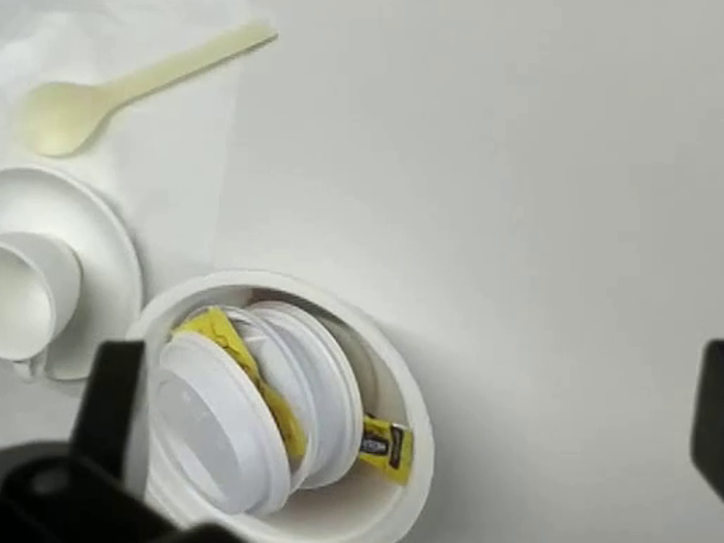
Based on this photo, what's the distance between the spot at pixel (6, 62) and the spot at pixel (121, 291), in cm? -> About 12.6 centimeters.
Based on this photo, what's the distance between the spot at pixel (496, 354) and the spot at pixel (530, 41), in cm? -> About 14.2 centimeters.
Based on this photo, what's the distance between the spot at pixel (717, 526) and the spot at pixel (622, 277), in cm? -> About 12.2 centimeters.
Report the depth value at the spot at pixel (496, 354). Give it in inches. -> About 18.8 inches.
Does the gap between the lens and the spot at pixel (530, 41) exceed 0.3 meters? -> Yes.
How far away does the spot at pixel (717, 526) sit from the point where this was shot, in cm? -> About 47.6 centimeters.
